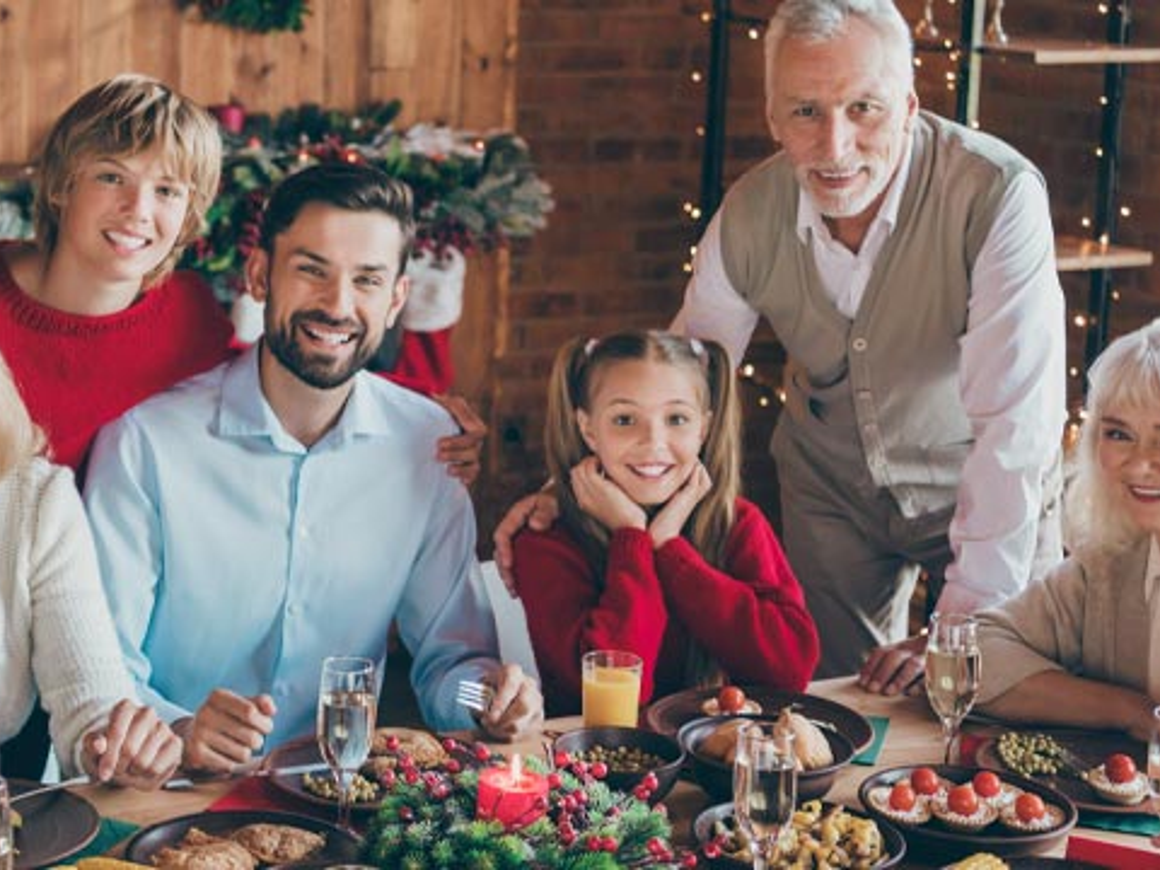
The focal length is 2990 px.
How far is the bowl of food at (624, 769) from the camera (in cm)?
317.6
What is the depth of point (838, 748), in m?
3.156
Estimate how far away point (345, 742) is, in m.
2.891
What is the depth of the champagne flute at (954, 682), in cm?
311.9
